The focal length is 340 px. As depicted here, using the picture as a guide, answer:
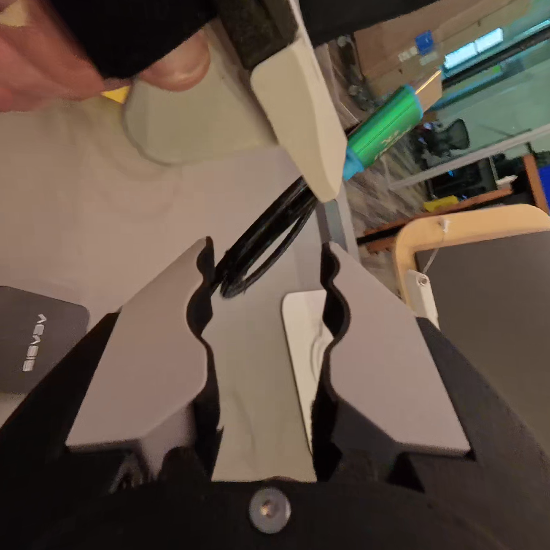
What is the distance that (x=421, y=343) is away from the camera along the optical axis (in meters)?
0.09

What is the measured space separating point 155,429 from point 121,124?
0.33 metres

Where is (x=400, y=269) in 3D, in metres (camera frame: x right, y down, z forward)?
(0.149, -0.006, 0.412)

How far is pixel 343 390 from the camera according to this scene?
7.2cm

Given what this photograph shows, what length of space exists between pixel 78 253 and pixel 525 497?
0.28 metres

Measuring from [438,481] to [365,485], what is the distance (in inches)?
0.55

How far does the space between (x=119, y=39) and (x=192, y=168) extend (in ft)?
1.05

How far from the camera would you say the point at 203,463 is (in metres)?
0.30

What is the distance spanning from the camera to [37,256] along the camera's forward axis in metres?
0.23

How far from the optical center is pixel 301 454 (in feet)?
1.40

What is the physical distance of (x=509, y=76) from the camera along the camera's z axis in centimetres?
493.8

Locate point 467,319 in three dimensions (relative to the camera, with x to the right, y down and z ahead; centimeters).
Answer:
(22.7, 5.4, 40.6)

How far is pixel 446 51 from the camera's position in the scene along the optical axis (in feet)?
11.07

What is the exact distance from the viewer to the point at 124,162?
31.0cm

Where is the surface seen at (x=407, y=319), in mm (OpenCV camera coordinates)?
(36, 12, 93)

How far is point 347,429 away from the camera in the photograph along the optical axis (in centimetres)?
7.0
